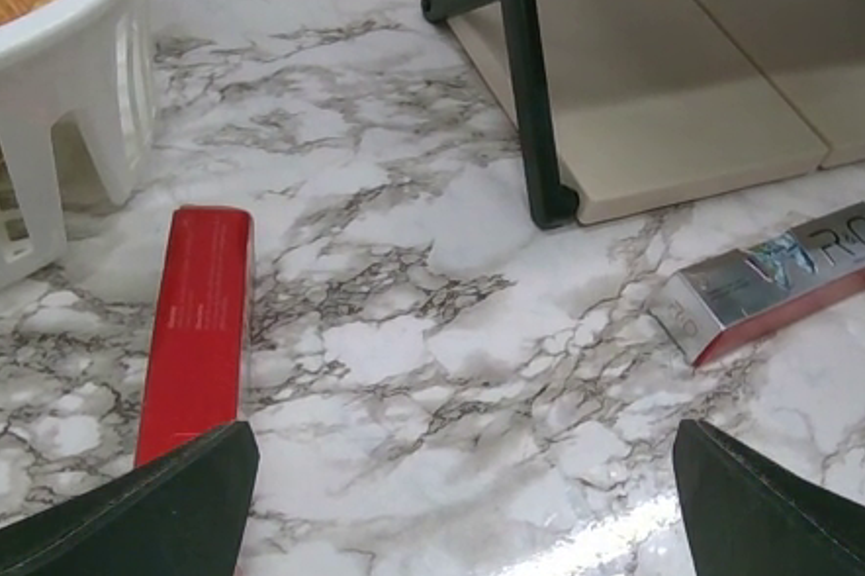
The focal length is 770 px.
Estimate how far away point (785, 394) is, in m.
0.48
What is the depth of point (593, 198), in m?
0.50
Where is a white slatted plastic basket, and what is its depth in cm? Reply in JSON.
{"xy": [69, 65], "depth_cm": 32.1}
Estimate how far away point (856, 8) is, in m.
0.73
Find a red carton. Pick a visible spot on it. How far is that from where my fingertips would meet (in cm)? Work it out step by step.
Where the fingertips would meet: at (457, 437), depth: about 14.9 cm
Red carton: at (192, 398), depth: about 33.9 cm
Ahead = object depth - fingertip depth = 33.9 - 14.9 = 19.0 cm
Right of the fingertips: about -12.6 cm
Down from the fingertips: about 0.7 cm
Distance = sqrt(ahead^2 + right^2 + down^2) = sqrt(19.0^2 + (-12.6)^2 + 0.7^2) = 22.8 cm
